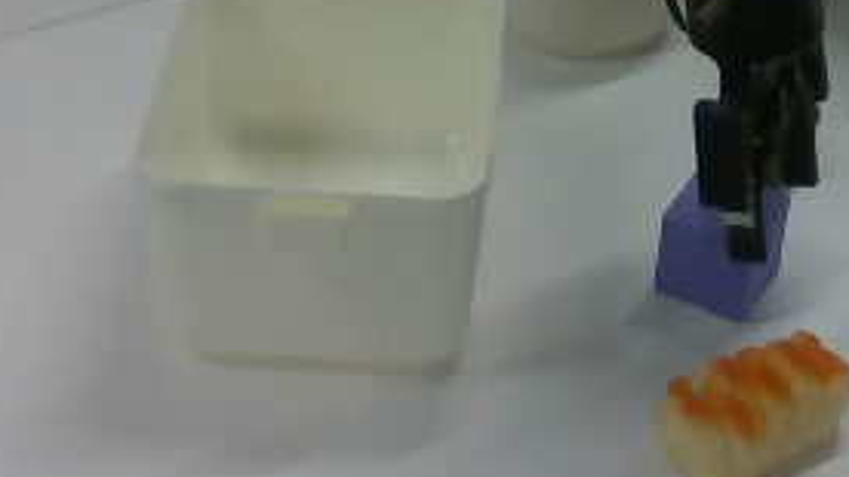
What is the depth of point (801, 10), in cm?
98.5
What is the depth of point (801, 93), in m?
1.046
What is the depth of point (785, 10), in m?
0.979
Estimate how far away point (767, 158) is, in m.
1.000
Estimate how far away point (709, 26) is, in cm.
98.9
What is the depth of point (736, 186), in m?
0.977
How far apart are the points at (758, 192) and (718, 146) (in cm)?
3.8
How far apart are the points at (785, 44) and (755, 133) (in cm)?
5.8
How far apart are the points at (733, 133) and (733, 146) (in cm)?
0.7
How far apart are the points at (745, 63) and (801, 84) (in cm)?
5.9
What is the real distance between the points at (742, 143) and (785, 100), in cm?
4.9
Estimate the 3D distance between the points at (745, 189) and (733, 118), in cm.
4.1
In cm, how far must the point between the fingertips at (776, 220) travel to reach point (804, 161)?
4.6
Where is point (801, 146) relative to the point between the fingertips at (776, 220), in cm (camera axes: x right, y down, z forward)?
1.6, -4.0, 2.5
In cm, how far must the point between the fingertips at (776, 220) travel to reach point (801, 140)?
5.2
